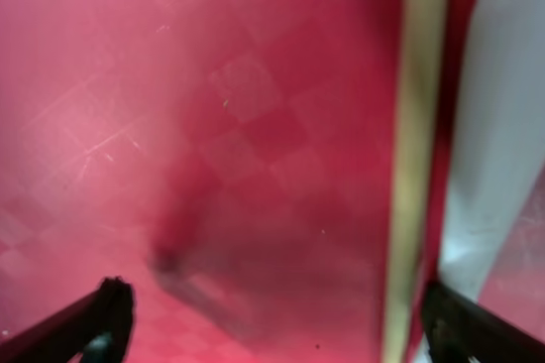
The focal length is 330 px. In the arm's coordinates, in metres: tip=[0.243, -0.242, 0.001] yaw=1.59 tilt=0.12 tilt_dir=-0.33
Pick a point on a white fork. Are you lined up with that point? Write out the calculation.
White fork: at (504, 151)
Going straight down, the gripper lands at: (275, 271)
Offset right in the picture ≈ 0.054 m
Offset up in the picture ≈ 0.046 m
Picture right, in the arm's axes = (cos(yaw), sin(yaw)) = (cos(1.59), sin(1.59)) = (-0.019, 1.000)
Picture up, in the arm's axes = (-sin(yaw), cos(yaw)) = (-1.000, -0.019)
Move = offset right × picture right + offset up × picture up = 0.054 × (-0.019, 1.000) + 0.046 × (-1.000, -0.019) = (-0.047, 0.053) m
New position = tip + move = (0.243, -0.242) + (-0.047, 0.053) = (0.196, -0.189) m
Distance to move = √((-0.047)² + 0.053²) = 0.071 m
Lined up (within 0.02 m)? 0.071 ≥ 0.02, so no
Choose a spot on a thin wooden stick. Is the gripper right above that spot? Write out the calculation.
Thin wooden stick: at (413, 182)
Going straight down, the gripper lands at: (275, 271)
Offset right in the picture ≈ 0.034 m
Offset up in the picture ≈ 0.037 m
Picture right, in the arm's axes = (cos(yaw), sin(yaw)) = (cos(1.59), sin(1.59)) = (-0.019, 1.000)
Picture up, in the arm's axes = (-sin(yaw), cos(yaw)) = (-1.000, -0.019)
Move = offset right × picture right + offset up × picture up = 0.034 × (-0.019, 1.000) + 0.037 × (-1.000, -0.019) = (-0.038, 0.033) m
New position = tip + move = (0.243, -0.242) + (-0.038, 0.033) = (0.205, -0.209) m
Distance to move = √((-0.038)² + 0.033²) = 0.050 m
Lined up (within 0.02 m)? 0.050 ≥ 0.02, so no
